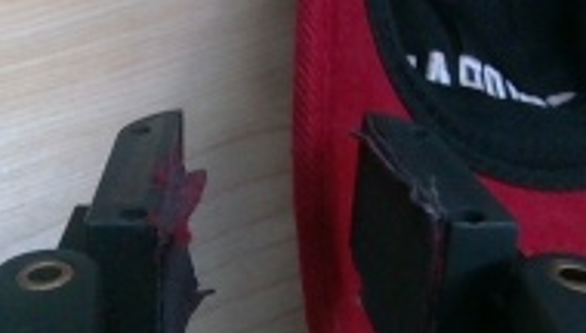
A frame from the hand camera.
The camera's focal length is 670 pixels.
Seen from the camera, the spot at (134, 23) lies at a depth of 21 centimetres.
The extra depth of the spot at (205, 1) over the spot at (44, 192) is 4 centimetres.
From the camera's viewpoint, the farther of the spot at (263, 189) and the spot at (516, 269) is the spot at (263, 189).
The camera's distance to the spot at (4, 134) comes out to 18 centimetres.
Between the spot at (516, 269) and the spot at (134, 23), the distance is 16 centimetres.
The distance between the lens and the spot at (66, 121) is 19 centimetres.
